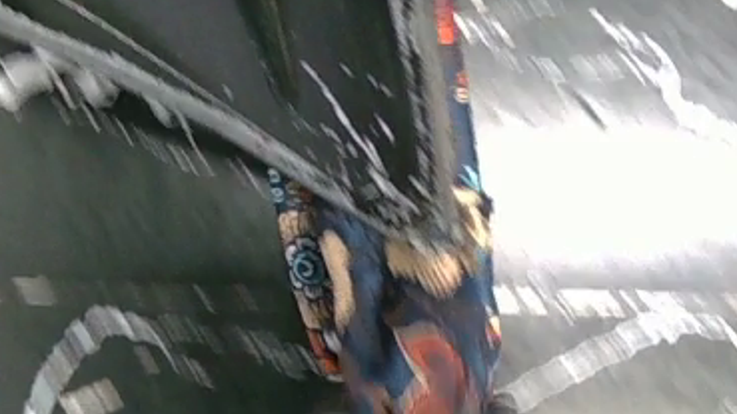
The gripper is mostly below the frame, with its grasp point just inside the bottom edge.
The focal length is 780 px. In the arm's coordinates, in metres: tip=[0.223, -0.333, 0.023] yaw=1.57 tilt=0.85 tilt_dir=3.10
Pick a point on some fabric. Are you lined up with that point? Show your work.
Fabric: at (400, 317)
Spot straight below the gripper: (430, 410)
Gap right in the picture: about -0.006 m
Gap up in the picture: about 0.018 m
Picture right, in the arm's axes = (cos(yaw), sin(yaw)) = (cos(1.57), sin(1.57)) = (0.001, 1.000)
Picture up, in the arm's axes = (-sin(yaw), cos(yaw)) = (-1.000, 0.001)
Move = gap right * picture right + gap up * picture up = -0.006 * (0.001, 1.000) + 0.018 * (-1.000, 0.001) = (-0.018, -0.006) m
New position = tip + move = (0.223, -0.333) + (-0.018, -0.006) = (0.205, -0.339) m
Distance to move = sqrt((-0.018)^2 + (-0.006)^2) = 0.019 m
Lined up (within 0.02 m)? 0.019 < 0.02, so yes
